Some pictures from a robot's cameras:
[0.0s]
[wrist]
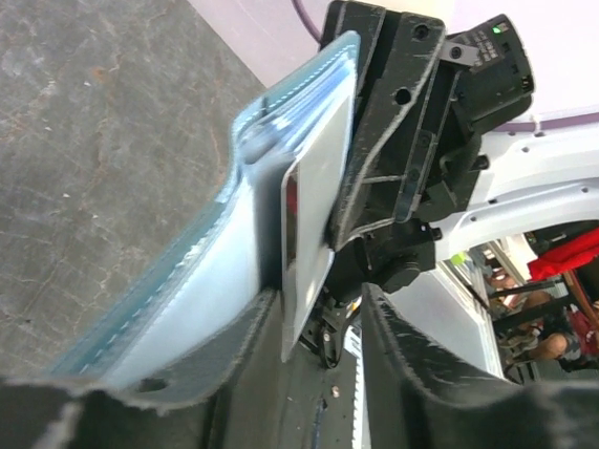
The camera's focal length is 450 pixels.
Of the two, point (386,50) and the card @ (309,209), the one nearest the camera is the card @ (309,209).
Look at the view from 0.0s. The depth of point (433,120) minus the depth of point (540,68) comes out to -40.5cm.
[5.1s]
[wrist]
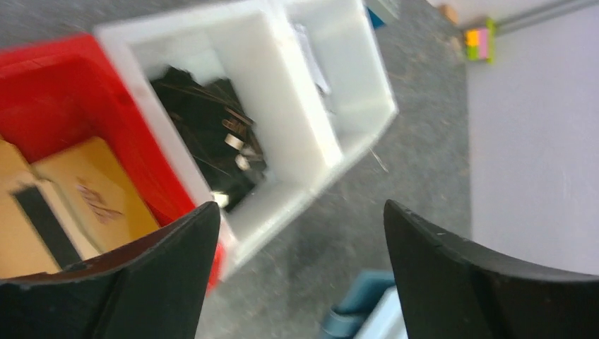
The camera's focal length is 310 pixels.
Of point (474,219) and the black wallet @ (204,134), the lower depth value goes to the black wallet @ (204,134).
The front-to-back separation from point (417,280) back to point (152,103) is 6.2cm.
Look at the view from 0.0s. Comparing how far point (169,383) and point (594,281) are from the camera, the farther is point (594,281).
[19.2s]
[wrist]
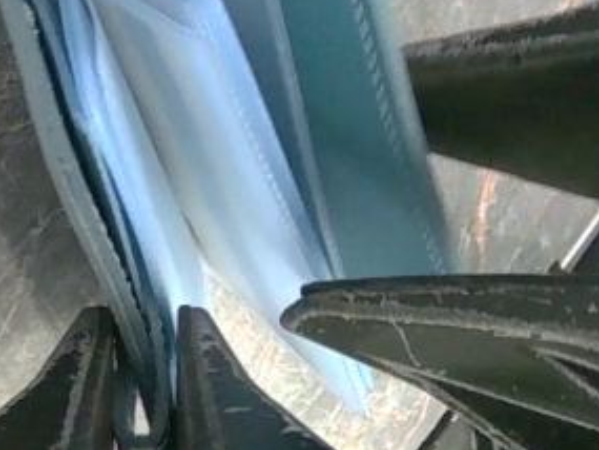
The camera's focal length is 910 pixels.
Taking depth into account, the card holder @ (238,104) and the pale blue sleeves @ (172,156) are 1.7cm apart.
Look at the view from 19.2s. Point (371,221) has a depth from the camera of 16.0cm.
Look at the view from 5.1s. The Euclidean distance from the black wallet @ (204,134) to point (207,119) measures 1.3cm.
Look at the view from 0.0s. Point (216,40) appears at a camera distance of 62.9cm.
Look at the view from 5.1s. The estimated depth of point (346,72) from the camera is 34.2cm.
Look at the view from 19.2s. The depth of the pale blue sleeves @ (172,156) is 14.6cm.
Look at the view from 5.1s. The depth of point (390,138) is 47.2cm.
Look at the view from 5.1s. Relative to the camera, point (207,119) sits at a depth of 25.3cm.
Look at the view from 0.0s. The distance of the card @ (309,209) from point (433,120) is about 12.0cm.
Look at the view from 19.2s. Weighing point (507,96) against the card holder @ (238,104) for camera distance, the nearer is the card holder @ (238,104).
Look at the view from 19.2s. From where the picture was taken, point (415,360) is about 14.8cm away.
